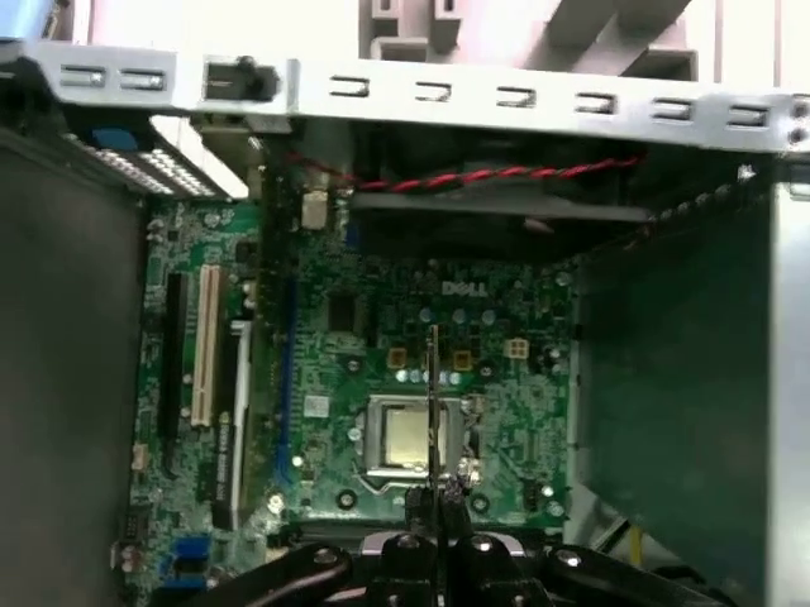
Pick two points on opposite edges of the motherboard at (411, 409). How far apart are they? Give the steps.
Actual size ≈ 24.4 cm
Edges: (138, 398), (567, 416)
Size in the image = √((567 − 138)² + (416 − 398)²) = 429 px
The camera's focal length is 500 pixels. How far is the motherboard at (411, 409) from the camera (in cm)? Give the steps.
Depth = focal length × actual size ÷ size in the image = 500 × 24.4 ÷ 429 = 28.4 cm
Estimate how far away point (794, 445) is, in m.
0.149
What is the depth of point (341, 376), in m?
0.285
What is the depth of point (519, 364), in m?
0.289
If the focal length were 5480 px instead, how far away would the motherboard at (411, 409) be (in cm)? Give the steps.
Depth = focal length × actual size ÷ size in the image = 5480 × 24.4 ÷ 429 = 311.7 cm
